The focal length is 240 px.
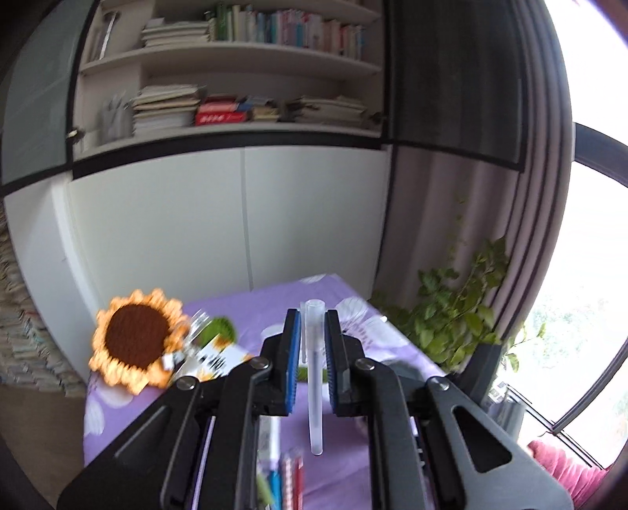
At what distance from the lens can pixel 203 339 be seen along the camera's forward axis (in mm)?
340

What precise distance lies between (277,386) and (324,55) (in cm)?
84.5

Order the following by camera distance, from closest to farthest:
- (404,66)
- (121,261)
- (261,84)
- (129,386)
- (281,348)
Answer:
(281,348) → (129,386) → (121,261) → (404,66) → (261,84)

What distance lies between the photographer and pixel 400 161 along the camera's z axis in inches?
33.34

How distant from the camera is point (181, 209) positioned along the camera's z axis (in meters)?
0.558

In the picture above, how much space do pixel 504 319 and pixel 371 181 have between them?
664mm

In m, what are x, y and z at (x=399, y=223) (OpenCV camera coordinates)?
(0.340, -0.132, 0.930)

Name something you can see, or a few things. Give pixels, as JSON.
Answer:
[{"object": "clear pen", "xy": [314, 377]}]

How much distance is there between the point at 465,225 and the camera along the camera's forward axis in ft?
2.117

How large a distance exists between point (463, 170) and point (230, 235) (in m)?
0.744

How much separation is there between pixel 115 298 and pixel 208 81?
806 mm

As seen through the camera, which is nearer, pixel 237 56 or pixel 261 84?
pixel 237 56

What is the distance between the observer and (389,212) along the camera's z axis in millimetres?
957

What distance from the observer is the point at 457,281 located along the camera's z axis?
67.3 cm

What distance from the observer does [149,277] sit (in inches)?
22.79

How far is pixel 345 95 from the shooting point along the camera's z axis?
0.883 m

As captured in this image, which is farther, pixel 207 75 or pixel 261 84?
pixel 261 84

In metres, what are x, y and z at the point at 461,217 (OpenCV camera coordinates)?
(0.475, -0.128, 0.675)
